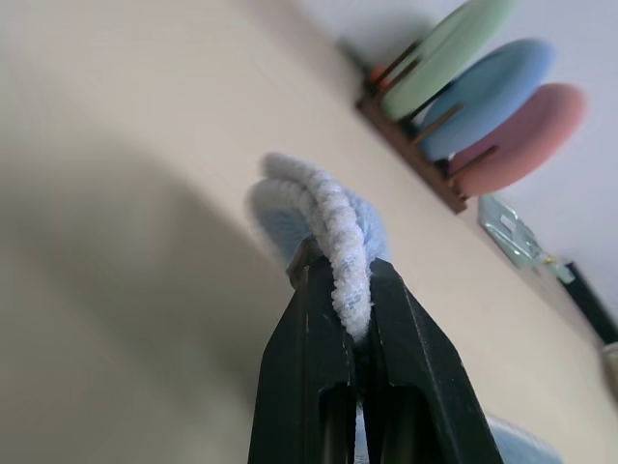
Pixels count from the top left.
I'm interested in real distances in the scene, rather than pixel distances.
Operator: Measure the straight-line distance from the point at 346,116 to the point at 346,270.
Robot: about 39.9 cm
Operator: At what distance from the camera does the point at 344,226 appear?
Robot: about 7.5 cm
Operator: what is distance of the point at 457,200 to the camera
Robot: about 51.9 cm
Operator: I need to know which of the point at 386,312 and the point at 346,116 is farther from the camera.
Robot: the point at 346,116
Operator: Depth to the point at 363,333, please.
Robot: about 6.4 cm
